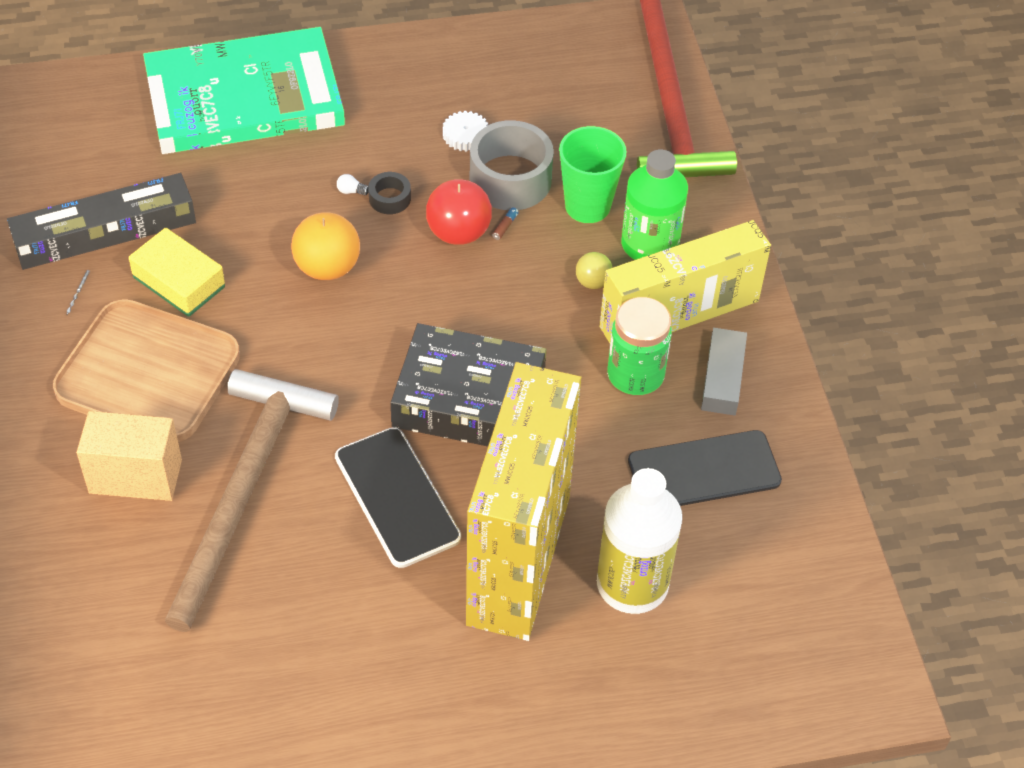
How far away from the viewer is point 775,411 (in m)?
1.83

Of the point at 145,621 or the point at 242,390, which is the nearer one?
the point at 145,621

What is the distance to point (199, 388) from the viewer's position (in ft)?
5.98

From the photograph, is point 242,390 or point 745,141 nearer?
point 242,390

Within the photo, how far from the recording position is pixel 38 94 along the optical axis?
81.64 inches

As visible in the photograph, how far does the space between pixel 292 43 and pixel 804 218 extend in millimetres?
1186

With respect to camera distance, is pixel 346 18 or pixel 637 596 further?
pixel 346 18

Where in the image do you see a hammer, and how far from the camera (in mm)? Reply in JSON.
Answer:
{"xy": [676, 104], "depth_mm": 2056}

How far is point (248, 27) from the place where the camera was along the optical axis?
325.2 cm

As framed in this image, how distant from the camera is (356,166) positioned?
2.02 m

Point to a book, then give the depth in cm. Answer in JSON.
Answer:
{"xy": [243, 90], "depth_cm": 205.5}

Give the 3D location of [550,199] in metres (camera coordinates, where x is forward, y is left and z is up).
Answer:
(1.997, -0.043, 0.208)

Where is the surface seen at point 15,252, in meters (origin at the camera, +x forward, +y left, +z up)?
(1.929, 0.540, 0.143)

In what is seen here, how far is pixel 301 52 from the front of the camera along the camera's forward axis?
82.48 inches

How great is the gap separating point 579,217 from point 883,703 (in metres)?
0.64

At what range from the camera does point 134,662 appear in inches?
64.55

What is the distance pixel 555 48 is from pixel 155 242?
0.56 m

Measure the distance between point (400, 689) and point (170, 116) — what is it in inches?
30.07

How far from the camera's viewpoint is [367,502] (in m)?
1.74
